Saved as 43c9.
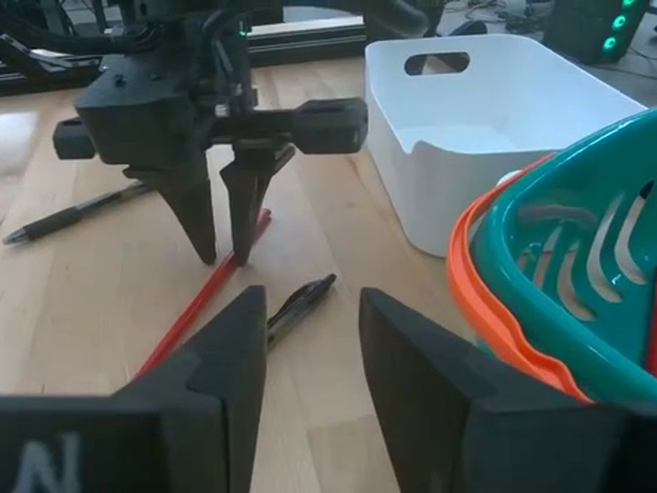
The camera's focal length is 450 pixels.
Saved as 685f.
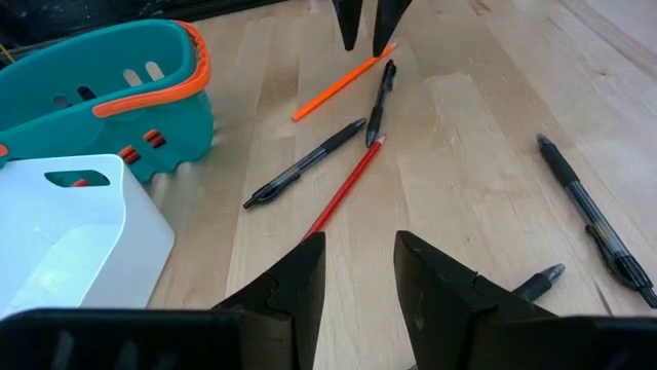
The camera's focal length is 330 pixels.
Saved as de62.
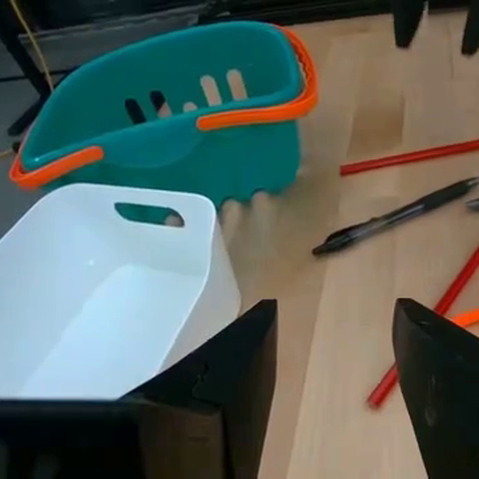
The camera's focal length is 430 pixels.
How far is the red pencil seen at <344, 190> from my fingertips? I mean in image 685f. 17.0 centimetres
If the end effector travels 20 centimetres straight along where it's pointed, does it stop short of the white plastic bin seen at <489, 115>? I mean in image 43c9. yes
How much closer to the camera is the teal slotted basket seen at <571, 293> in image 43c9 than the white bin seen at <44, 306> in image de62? 4.8 centimetres
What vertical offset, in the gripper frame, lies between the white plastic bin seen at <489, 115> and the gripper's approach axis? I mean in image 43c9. up: 2.5 centimetres
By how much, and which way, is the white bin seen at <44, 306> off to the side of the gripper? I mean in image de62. left: 18.4 centimetres
